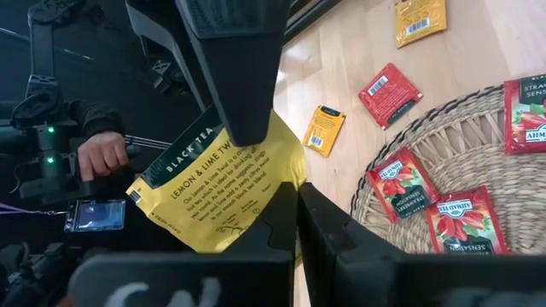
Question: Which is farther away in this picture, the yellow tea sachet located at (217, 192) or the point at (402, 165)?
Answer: the point at (402, 165)

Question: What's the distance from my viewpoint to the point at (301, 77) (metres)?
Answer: Roughly 0.537m.

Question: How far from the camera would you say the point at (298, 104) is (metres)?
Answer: Looks like 0.531m.

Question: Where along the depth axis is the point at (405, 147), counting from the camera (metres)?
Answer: I'd say 0.349m.

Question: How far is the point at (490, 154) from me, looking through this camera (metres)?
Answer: About 0.281m from the camera.

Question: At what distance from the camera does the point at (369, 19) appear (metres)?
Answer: 0.432m or so.

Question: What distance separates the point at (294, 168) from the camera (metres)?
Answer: Somewhere near 0.113m.

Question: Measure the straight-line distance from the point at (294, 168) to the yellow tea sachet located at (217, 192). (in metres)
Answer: I'd say 0.033m.

